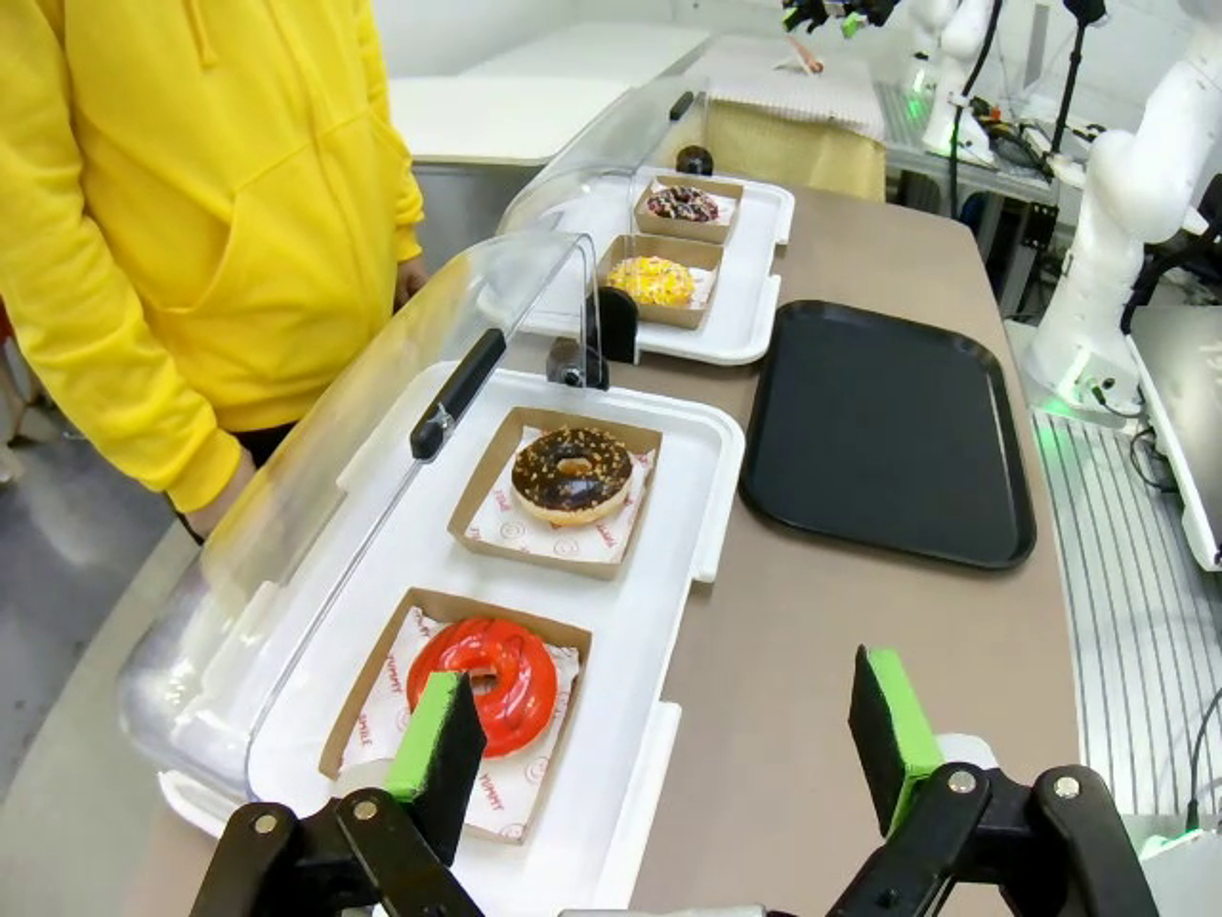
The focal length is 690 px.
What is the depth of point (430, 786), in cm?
11.2
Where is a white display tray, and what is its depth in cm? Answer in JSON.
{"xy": [736, 333], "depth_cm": 70.4}
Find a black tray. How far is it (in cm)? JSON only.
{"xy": [881, 440], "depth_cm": 60.8}
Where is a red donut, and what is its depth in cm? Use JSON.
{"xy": [493, 648], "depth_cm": 40.4}
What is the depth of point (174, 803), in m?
0.338
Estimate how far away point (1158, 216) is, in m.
0.634
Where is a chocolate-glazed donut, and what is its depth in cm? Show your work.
Location: (575, 472)
Endpoints: (512, 476), (631, 476)
Size in pixels = 631 - 512 = 119 px
Actual size ≈ 9.1 cm
Depth = focal length × actual size / size in pixels = 690 × 9.1 / 119 = 52.8 cm
